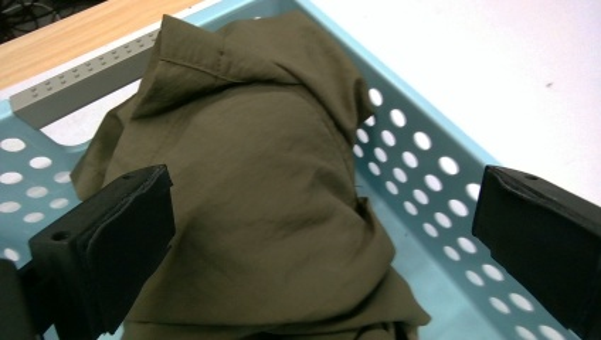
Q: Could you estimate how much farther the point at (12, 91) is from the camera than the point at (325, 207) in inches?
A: 6.4
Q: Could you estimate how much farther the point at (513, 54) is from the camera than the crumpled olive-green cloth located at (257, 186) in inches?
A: 5.2
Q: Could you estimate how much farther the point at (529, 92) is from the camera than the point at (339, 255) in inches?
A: 4.6
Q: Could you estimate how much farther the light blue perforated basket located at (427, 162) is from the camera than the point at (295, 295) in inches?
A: 1.7
